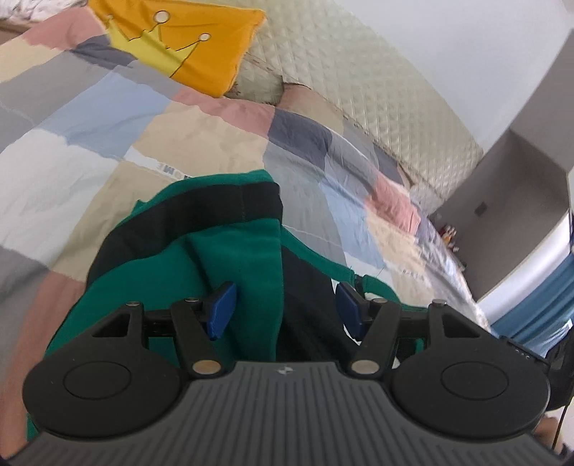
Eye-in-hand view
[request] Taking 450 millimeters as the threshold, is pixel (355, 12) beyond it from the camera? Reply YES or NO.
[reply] YES
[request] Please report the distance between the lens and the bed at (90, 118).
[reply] 315 millimeters
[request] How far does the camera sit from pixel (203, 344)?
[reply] 70 millimeters
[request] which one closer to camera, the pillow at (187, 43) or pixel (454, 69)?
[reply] the pillow at (187, 43)
